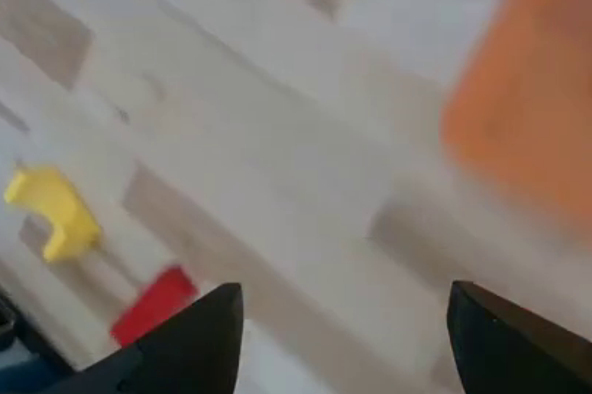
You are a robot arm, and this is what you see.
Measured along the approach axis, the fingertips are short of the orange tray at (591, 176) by 11 centimetres.
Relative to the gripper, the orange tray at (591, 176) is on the right.
